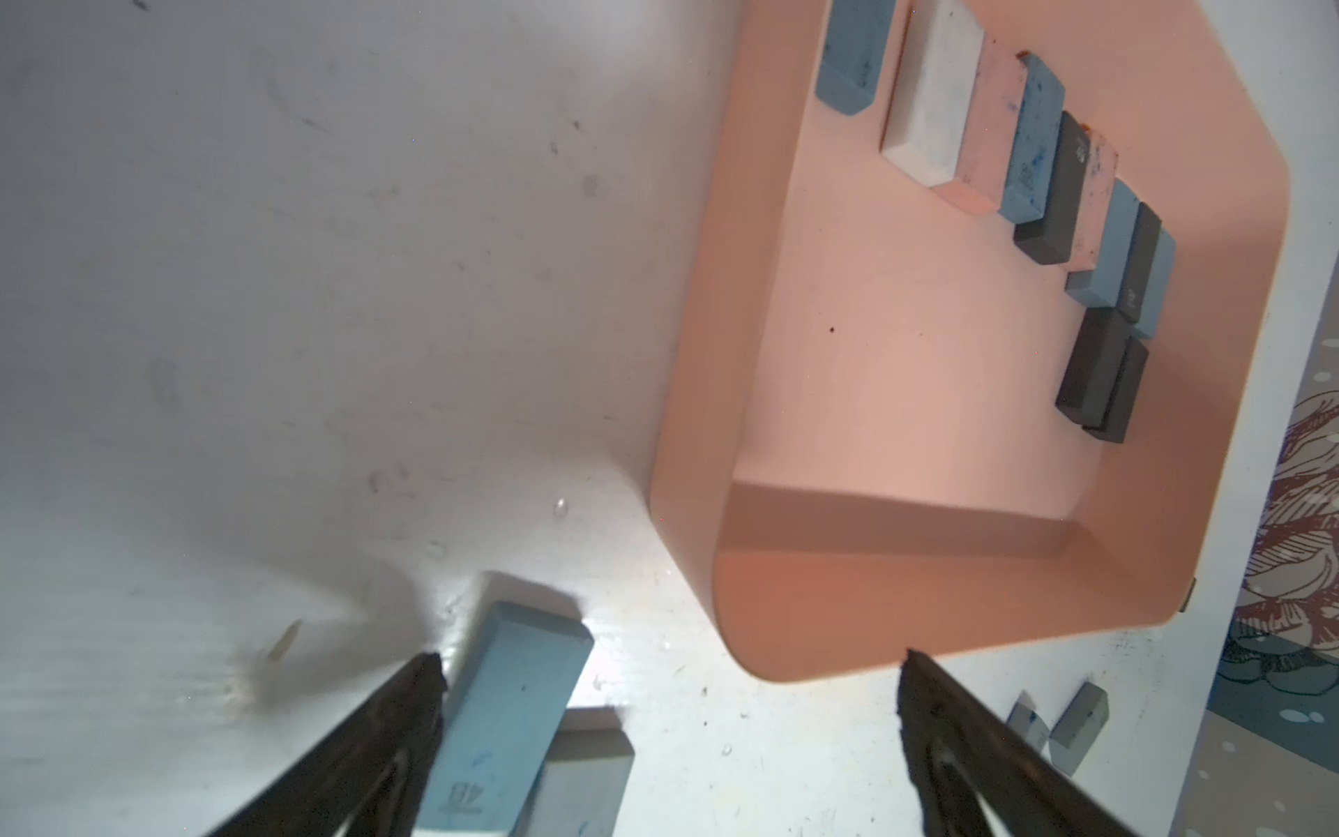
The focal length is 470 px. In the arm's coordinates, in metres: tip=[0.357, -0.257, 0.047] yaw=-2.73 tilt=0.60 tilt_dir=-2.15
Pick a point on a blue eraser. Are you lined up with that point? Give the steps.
Blue eraser: pixel (507, 711)
Where the gripper would land if lowered straight down: (606, 600)
Error right in the image ≈ -0.026 m
Error up in the image ≈ -0.015 m
Image right, in the arm's axes = (cos(yaw), sin(yaw)) = (cos(-2.73), sin(-2.73)) = (-0.916, -0.400)
Image up, in the arm's axes = (-sin(yaw), cos(yaw)) = (0.400, -0.916)
Move = error right × image right + error up × image up = -0.026 × (-0.916, -0.400) + (-0.015) × (0.400, -0.916) = (0.018, 0.024) m
Target = tip + move = (0.357, -0.257) + (0.018, 0.024) = (0.375, -0.233) m
Distance to move = √(0.018² + 0.024²) = 0.030 m
Lined up (within 0.02 m)? 0.030 ≥ 0.02, so no
